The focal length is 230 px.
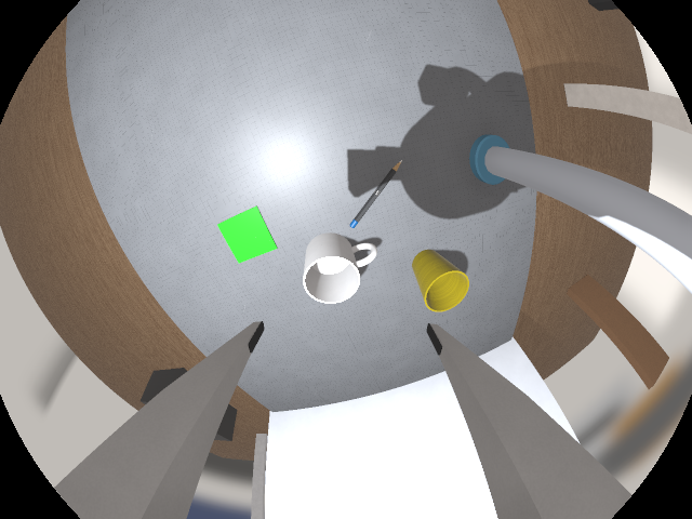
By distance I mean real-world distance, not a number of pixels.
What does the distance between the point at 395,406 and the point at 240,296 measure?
0.555 m

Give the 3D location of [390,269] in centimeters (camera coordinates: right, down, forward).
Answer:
(8.4, 1.9, 42.4)

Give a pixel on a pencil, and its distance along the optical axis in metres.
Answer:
[374,196], 0.344 metres

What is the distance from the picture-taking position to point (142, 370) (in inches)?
61.23

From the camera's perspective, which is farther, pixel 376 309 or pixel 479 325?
pixel 479 325

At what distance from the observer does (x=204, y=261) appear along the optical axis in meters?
0.376

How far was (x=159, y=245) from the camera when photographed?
0.348 metres

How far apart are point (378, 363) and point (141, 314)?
1.721m

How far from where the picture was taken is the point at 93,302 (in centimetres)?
110.1

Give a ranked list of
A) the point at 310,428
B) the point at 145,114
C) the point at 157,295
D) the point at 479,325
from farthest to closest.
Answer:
1. the point at 310,428
2. the point at 479,325
3. the point at 157,295
4. the point at 145,114

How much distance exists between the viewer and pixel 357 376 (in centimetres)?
59.5

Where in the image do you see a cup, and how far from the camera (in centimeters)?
(444, 287), 39.3 centimeters

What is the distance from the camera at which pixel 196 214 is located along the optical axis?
0.332 meters

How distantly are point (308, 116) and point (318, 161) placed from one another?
0.232 feet

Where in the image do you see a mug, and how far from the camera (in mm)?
(333,273), 410 mm

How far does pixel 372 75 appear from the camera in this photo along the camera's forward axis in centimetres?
25.8

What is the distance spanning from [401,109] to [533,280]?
1835mm

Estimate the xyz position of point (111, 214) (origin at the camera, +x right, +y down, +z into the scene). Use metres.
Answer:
(-0.486, -0.093, 0.296)

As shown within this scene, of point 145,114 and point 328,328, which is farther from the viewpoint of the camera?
point 328,328

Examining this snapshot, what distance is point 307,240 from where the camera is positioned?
0.379m

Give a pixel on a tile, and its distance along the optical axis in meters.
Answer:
[247, 235], 0.359 meters
